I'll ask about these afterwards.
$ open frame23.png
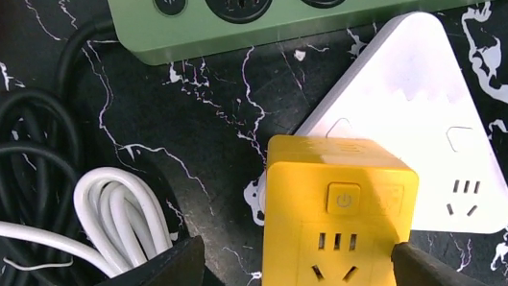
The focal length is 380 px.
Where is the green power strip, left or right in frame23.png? Left
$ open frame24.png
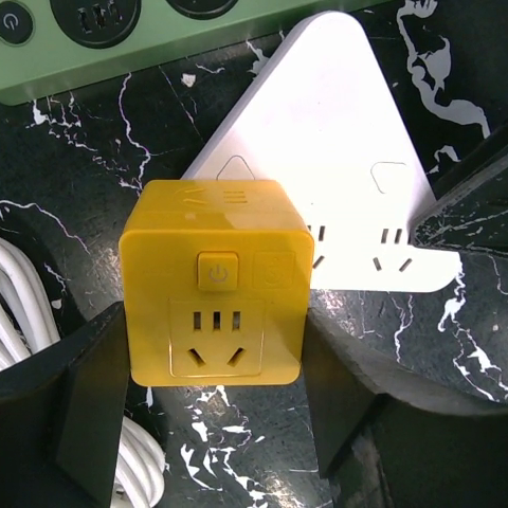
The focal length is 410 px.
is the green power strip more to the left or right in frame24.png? Left
